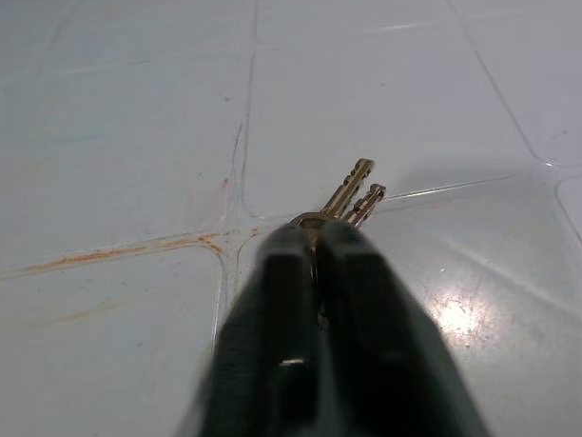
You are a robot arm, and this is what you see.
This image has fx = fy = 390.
### Find the distance between the keys located at (353, 191) and the camera. In m, please. Round it. Just the number.
0.13

### Find the distance between point (214, 108) and the camera. In m, please. Round it. Just the number.
0.16

### Find the distance between point (501, 323) and the camera. In m, please. Round it. Just the number.
0.10

### Find the distance between point (435, 94) and the camera. In m, please. Round it. Just the number.
0.16

### Find the distance between point (102, 299) and the camera. In m, please. Round it. Just the number.
0.11

